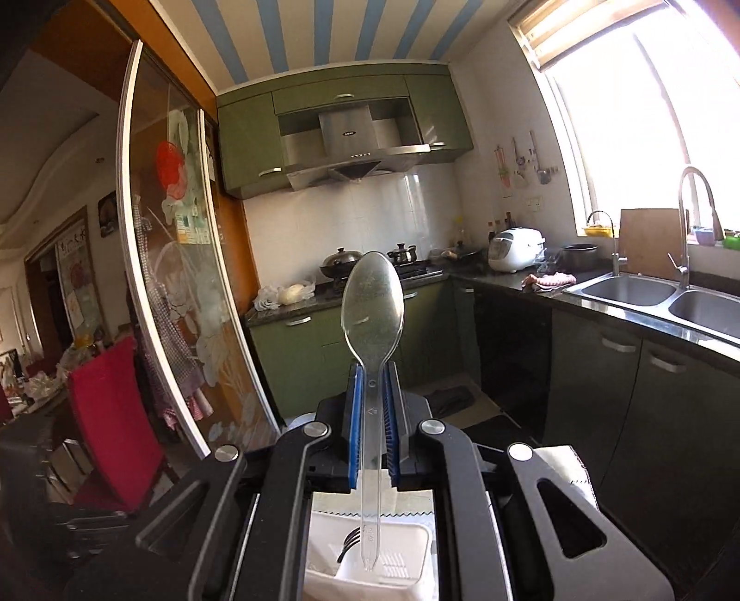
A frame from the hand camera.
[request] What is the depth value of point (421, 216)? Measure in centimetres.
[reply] 215
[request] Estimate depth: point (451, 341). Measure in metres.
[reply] 1.79
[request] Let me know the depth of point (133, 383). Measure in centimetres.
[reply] 85
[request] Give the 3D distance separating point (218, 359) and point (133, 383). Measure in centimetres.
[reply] 42
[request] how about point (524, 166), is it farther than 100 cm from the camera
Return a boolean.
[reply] true
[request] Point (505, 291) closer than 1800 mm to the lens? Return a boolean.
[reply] true
